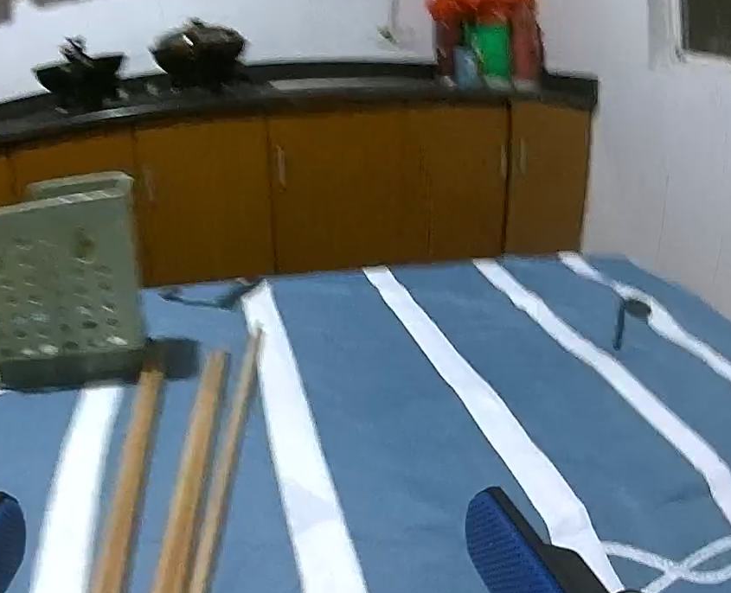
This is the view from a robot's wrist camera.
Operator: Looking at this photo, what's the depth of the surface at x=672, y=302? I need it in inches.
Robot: Looks like 21.1 inches.
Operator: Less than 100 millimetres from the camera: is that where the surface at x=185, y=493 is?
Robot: no
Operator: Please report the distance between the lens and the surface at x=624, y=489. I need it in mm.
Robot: The depth is 277 millimetres.
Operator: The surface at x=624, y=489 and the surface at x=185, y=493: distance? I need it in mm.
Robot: It's about 254 millimetres.
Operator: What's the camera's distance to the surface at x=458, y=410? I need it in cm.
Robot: About 34.8 centimetres from the camera.
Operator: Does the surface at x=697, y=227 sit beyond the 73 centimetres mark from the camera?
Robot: yes
